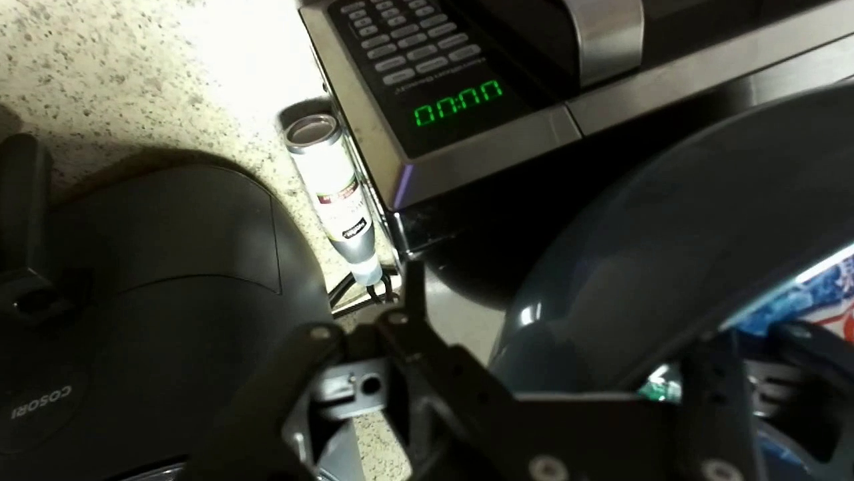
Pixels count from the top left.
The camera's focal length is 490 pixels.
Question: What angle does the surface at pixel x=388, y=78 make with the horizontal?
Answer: 90°

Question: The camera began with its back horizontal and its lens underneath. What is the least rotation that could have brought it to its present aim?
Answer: 47°

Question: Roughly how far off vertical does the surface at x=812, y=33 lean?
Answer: 24°

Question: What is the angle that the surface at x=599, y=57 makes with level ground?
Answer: 11°

